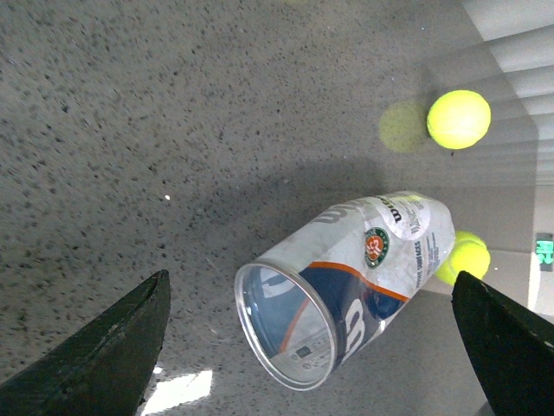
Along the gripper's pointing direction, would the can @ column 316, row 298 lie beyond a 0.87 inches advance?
Yep
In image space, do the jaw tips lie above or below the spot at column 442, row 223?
Below
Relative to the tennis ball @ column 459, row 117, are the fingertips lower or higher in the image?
Lower
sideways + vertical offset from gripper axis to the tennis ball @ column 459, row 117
Right: 7.7 inches, then down: 1.1 inches
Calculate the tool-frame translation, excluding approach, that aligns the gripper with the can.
Right: 0.4 inches, then down: 1.9 inches
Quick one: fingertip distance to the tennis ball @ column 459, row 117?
About 14.3 inches
